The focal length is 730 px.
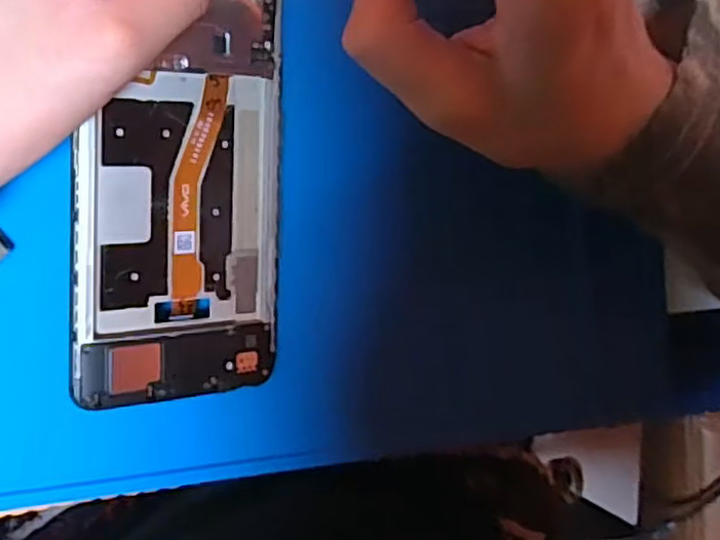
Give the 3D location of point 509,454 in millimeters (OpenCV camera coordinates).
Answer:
(88, 111, 494)

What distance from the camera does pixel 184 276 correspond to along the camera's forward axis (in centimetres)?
23.7

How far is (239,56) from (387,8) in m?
0.071

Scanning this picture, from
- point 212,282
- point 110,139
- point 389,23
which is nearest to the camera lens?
point 389,23

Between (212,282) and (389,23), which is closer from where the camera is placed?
(389,23)

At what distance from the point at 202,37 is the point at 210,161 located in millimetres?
41

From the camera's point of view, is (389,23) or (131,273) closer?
(389,23)

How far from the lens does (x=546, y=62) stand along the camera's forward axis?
17.5 centimetres

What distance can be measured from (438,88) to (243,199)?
0.276 feet

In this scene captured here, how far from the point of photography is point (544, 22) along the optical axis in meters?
0.164

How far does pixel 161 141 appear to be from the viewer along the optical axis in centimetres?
22.5

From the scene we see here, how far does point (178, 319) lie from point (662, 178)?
0.507 feet

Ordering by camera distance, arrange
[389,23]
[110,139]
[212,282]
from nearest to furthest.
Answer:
[389,23]
[110,139]
[212,282]

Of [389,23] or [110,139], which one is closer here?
[389,23]

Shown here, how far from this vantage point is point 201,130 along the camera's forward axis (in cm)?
23.0

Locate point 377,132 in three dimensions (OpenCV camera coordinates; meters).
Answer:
(0.005, -0.051, 0.263)

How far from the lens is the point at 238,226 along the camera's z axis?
24.7cm

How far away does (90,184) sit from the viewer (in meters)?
0.213

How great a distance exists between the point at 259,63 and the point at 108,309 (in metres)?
0.095

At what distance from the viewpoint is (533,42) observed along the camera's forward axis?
0.169 metres

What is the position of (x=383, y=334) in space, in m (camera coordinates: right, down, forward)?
(0.007, 0.022, 0.286)

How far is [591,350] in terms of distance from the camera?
11.86 inches

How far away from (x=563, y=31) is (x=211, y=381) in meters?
0.154
